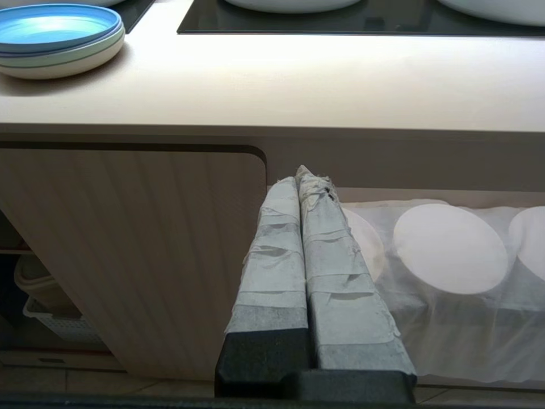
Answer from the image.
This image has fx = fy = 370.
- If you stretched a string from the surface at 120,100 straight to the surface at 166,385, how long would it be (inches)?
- Roughly 35.1 in.
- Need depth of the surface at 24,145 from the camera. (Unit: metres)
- It's 0.436 m away.
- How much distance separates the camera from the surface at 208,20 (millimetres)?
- Roughly 620 mm from the viewpoint.
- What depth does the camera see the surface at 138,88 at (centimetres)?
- Depth: 45.1 cm.
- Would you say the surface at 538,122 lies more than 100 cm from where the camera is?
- no
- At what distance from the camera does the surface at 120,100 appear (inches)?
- I'd say 17.0 in.
